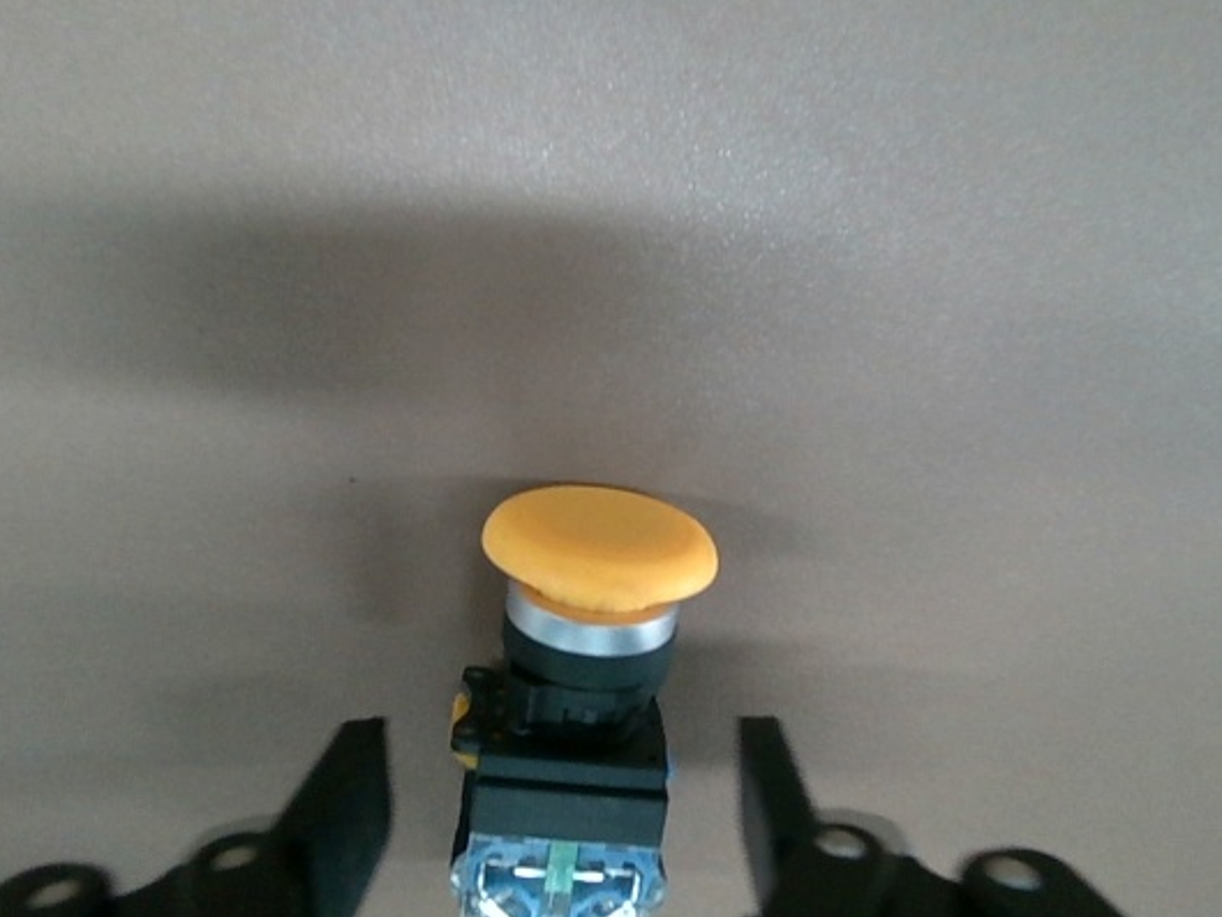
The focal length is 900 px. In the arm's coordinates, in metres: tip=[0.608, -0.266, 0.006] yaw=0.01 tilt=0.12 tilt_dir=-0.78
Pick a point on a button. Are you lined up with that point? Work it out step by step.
Button: pixel (580, 691)
Going straight down, the gripper lands at: (561, 756)
Gap right in the picture ≈ 0.003 m
Gap up in the picture ≈ 0.020 m
Picture right, in the arm's axes = (cos(yaw), sin(yaw)) = (cos(0.01), sin(0.01)) = (1.000, 0.010)
Picture up, in the arm's axes = (-sin(yaw), cos(yaw)) = (-0.010, 1.000)
Move = gap right × picture right + gap up × picture up = 0.003 × (1.000, 0.010) + 0.020 × (-0.010, 1.000) = (0.003, 0.020) m
New position = tip + move = (0.608, -0.266) + (0.003, 0.020) = (0.611, -0.246) m
Length of the move = √(0.003² + 0.020²) = 0.02022 m
Lined up (within 0.02 m)? 0.02022 ≥ 0.02, so no
